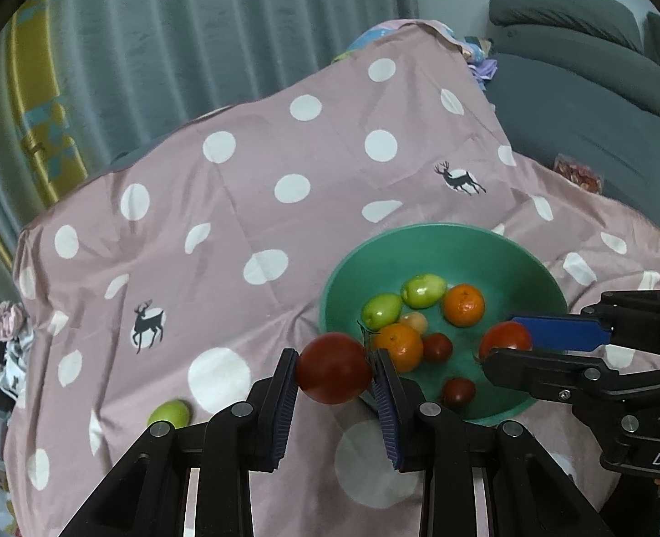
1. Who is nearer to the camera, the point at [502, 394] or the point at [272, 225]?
The point at [502, 394].
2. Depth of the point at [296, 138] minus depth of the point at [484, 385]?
Approx. 12.7 inches.
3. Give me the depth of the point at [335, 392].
Approx. 3.8 inches.
